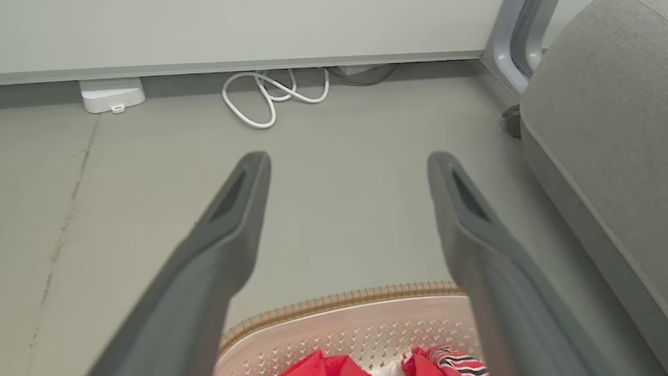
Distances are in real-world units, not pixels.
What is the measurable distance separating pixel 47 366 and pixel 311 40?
558 millimetres

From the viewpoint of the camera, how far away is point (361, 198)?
0.636 m

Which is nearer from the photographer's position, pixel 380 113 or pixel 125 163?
pixel 125 163

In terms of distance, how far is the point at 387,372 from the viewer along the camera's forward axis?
0.418m

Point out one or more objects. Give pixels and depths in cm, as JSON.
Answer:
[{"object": "basket", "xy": [347, 318], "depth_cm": 38.6}]

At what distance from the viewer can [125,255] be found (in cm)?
54.8

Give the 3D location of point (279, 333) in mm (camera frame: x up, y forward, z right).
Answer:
(-121, 369, -44)

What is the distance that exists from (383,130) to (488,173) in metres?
0.196

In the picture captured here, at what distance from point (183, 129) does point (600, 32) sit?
0.623 m

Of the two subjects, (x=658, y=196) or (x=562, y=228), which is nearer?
(x=658, y=196)

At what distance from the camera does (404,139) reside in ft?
2.378

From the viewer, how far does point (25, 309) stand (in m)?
0.498

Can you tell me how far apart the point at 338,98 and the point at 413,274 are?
37.4 centimetres

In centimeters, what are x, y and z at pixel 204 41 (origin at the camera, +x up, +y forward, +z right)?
(23.6, 66.0, -20.7)

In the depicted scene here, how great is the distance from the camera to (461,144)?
0.730 metres

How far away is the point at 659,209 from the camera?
0.404 metres

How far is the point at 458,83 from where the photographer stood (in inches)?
33.41

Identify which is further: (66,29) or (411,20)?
(411,20)
